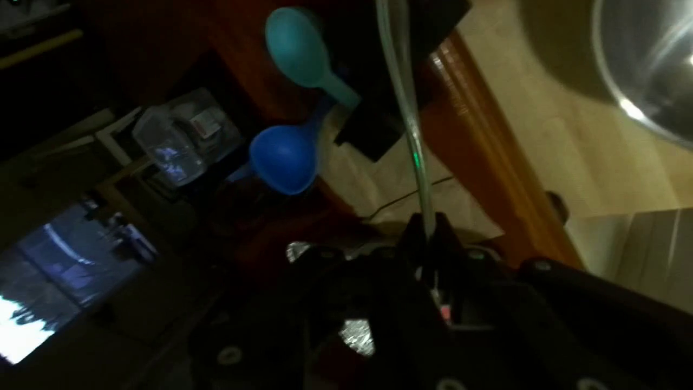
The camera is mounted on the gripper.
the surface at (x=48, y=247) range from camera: 3.26 meters
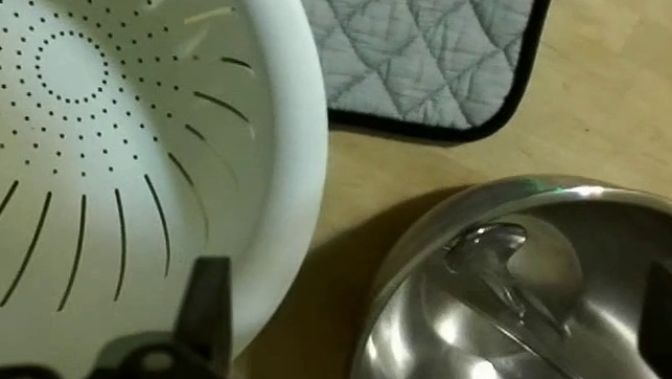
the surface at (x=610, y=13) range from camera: 0.44 meters
